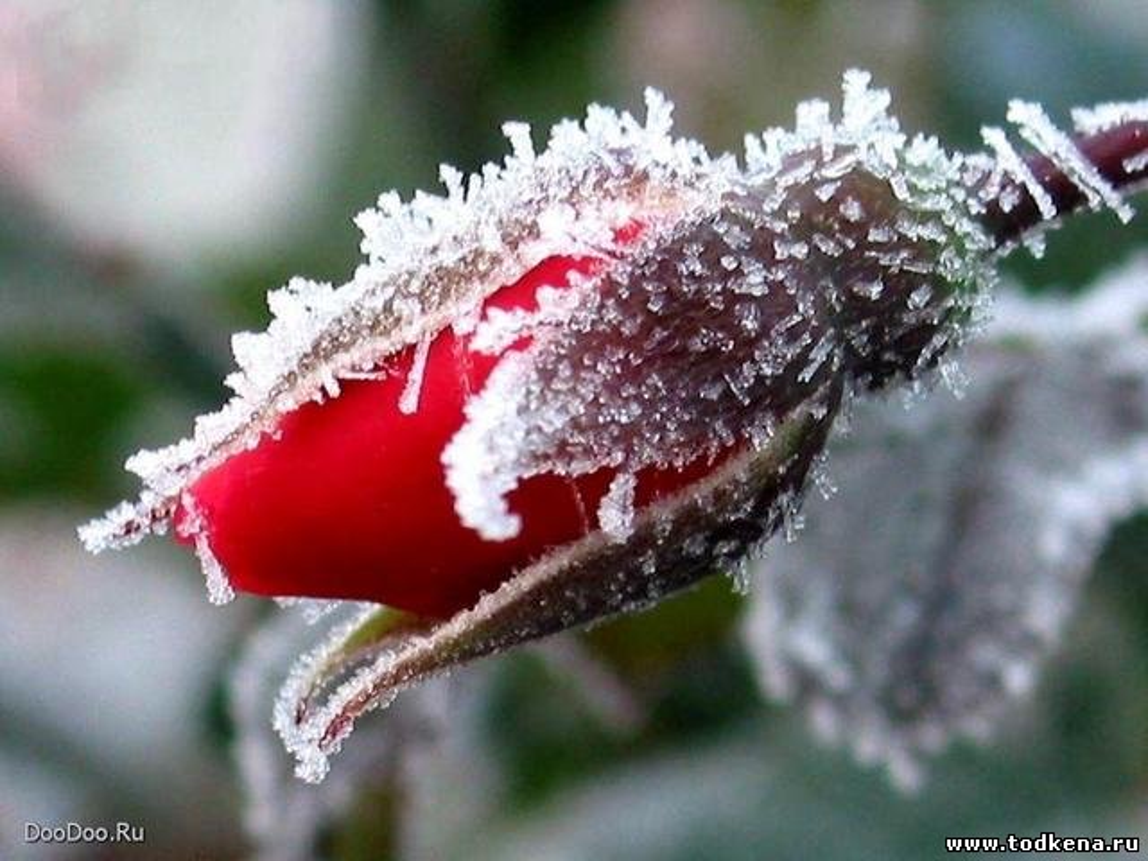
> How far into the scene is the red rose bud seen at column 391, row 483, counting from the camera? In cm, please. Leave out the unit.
7.5
